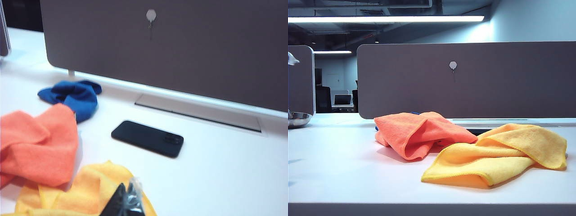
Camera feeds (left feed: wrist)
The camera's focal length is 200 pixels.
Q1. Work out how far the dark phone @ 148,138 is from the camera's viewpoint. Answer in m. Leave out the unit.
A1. 0.475

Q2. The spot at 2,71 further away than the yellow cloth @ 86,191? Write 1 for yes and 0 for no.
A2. 1

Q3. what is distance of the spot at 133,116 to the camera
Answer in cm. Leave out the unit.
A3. 57.8

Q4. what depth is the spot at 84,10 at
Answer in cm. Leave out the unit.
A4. 68.9

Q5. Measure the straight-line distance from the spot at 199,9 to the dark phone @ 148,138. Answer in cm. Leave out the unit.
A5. 40.1

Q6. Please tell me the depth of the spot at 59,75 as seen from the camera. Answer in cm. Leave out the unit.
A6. 80.9

